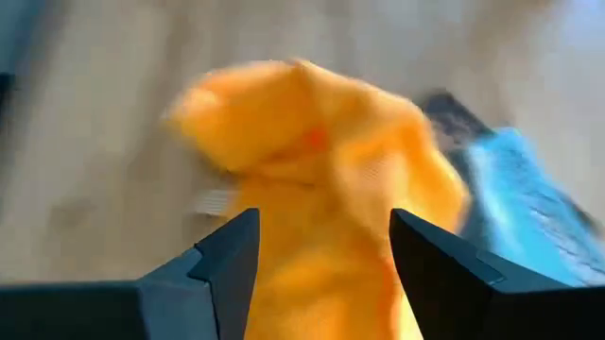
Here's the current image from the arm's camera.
- distance from camera to the cloth near <317, 179>? Tell me briefly.
- About 176 millimetres from the camera.
